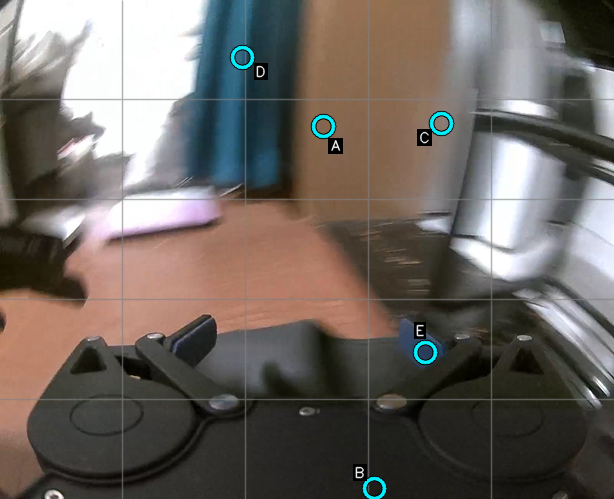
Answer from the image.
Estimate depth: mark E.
~3.9 inches
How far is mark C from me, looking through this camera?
~22.7 inches
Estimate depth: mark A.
~20.3 inches
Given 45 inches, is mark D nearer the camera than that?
yes
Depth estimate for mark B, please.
~1.3 inches
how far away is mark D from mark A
~10.5 inches
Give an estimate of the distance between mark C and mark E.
~25.6 inches
